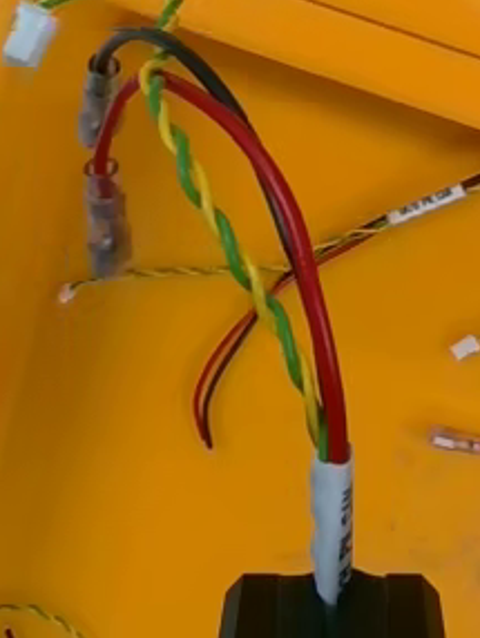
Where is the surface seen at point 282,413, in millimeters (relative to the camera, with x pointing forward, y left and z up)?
(295, -14, -30)

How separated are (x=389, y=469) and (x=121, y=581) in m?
0.101

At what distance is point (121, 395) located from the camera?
11.89 inches

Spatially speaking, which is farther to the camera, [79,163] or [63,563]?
[63,563]

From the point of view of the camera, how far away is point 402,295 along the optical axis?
275 millimetres

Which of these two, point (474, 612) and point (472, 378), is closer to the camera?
point (472, 378)

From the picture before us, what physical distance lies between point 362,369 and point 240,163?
7.6cm

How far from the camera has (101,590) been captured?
32.7 centimetres

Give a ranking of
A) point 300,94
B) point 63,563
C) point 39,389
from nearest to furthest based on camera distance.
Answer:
point 300,94, point 39,389, point 63,563

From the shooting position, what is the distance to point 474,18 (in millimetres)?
185

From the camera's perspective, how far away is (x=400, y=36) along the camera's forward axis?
189mm

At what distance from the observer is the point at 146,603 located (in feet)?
1.069

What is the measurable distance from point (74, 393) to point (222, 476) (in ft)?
0.182

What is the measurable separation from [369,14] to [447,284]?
107 millimetres

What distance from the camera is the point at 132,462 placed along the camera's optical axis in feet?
1.014

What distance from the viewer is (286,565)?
1.027 ft

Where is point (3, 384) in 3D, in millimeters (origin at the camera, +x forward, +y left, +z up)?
(301, 75, -20)

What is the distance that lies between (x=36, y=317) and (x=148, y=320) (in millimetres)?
36

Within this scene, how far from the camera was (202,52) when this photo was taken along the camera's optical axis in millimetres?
261

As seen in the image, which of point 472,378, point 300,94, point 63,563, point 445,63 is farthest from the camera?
point 63,563

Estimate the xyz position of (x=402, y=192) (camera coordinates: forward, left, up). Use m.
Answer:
(0.264, -0.050, 0.038)

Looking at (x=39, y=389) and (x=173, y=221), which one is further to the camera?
(x=39, y=389)
